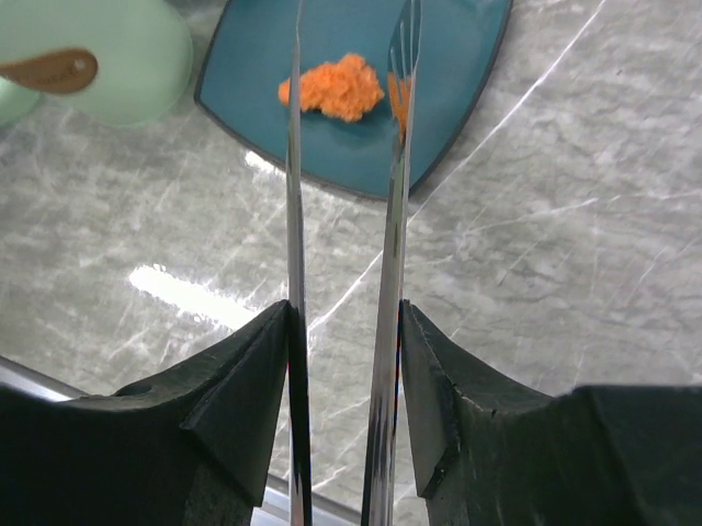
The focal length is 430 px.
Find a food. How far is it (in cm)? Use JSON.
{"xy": [335, 87], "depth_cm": 27.6}
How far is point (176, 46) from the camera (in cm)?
30.3
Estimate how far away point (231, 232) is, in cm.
32.0
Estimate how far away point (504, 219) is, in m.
0.301
